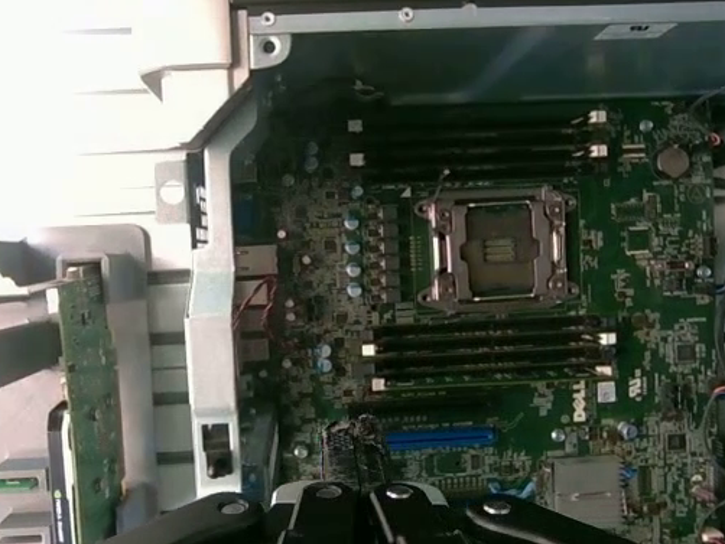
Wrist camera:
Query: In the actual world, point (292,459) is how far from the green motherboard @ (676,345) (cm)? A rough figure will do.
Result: It's about 26 cm.
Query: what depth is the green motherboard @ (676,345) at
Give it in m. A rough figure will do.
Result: 0.38 m, roughly.
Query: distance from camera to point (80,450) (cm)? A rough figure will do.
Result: About 29 cm.
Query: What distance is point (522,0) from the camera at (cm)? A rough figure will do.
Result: The camera is 21 cm from point (522,0).
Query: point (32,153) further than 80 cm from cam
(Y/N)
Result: N
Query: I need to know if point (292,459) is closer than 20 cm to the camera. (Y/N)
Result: N
